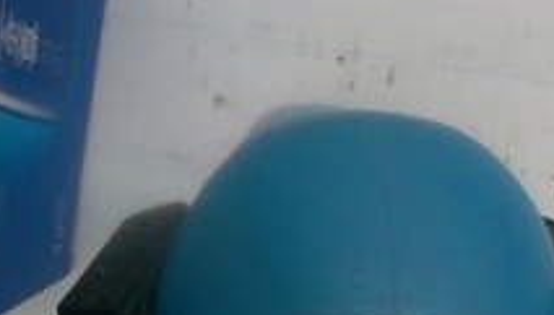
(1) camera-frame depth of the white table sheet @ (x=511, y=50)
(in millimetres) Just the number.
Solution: 345
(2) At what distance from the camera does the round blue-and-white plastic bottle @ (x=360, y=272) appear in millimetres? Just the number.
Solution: 71
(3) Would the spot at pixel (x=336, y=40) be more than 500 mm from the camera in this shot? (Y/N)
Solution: N
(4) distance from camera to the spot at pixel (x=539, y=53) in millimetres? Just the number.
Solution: 345
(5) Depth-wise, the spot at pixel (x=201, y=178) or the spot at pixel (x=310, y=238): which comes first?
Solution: spot at pixel (x=310, y=238)
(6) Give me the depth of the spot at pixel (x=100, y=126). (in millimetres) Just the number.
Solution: 341
